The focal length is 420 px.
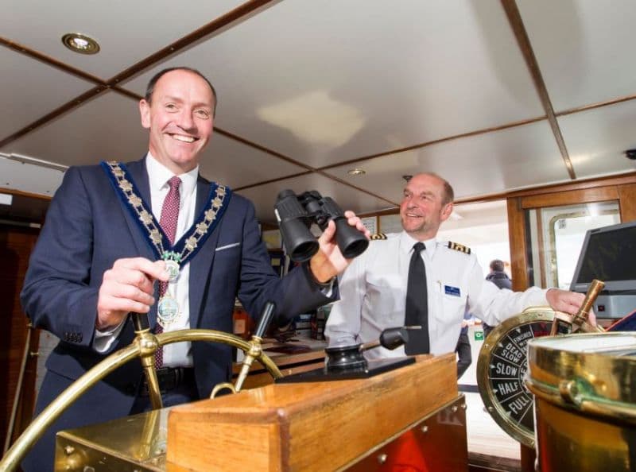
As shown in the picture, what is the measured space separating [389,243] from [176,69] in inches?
71.1

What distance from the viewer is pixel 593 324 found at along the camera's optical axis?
3.96 feet

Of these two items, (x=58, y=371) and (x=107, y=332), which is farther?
(x=58, y=371)

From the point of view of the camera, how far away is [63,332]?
828 millimetres

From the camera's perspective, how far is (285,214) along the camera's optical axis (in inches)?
29.6

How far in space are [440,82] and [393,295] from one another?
1241 mm

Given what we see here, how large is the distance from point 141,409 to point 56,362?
251 millimetres

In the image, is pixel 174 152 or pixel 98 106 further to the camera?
pixel 98 106

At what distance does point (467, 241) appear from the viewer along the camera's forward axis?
23.0 feet

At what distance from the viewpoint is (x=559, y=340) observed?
23.1 inches

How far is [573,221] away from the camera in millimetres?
3926

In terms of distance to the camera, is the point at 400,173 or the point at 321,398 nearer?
the point at 321,398

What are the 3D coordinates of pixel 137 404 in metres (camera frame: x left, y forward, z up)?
(0.44, 1.02, -0.41)

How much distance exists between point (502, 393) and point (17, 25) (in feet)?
7.13

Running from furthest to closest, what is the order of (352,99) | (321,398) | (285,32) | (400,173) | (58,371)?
(400,173) > (352,99) > (285,32) > (58,371) > (321,398)

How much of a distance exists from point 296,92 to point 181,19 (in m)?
0.69

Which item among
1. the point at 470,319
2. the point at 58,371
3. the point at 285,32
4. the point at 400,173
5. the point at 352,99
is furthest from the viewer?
the point at 470,319

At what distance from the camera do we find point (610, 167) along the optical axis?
3387mm

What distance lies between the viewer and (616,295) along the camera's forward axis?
2119 millimetres

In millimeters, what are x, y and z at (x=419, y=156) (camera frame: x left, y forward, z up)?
(-741, 3100, 578)

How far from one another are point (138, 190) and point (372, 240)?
5.97ft

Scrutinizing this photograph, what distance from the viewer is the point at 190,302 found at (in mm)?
1188

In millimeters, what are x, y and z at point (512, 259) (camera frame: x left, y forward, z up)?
(-1888, 4121, -228)
